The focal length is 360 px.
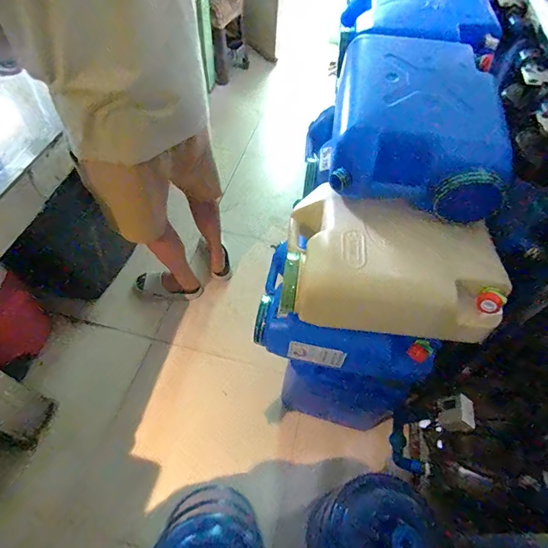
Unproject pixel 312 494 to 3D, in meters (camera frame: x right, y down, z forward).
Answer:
(0.118, 0.678, 1.110)

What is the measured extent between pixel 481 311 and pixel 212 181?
0.886 meters

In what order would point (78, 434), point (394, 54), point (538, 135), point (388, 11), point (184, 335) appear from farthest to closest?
1. point (184, 335)
2. point (78, 434)
3. point (388, 11)
4. point (394, 54)
5. point (538, 135)

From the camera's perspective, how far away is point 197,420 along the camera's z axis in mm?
1355

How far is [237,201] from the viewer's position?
1850 mm

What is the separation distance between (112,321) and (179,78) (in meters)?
0.956

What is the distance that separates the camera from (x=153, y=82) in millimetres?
766

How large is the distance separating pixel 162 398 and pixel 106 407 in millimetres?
202

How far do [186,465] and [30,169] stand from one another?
41.86 inches

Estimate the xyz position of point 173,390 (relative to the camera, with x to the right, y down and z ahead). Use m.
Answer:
(-0.392, 0.457, 1.412)

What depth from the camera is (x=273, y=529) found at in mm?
1097

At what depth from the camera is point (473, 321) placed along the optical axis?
2.251ft

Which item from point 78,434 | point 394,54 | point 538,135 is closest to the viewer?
point 538,135

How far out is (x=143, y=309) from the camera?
142.2cm

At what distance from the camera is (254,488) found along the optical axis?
3.891 ft

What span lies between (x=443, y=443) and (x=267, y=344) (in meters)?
0.522

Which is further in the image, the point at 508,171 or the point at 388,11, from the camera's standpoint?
the point at 388,11

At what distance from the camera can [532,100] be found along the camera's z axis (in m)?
0.762

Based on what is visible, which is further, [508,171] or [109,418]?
[109,418]

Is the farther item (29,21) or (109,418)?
(109,418)

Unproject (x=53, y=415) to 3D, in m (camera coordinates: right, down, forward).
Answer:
(-0.751, 0.481, 1.228)

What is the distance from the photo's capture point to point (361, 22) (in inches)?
40.07

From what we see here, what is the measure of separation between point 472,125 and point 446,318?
0.379 metres
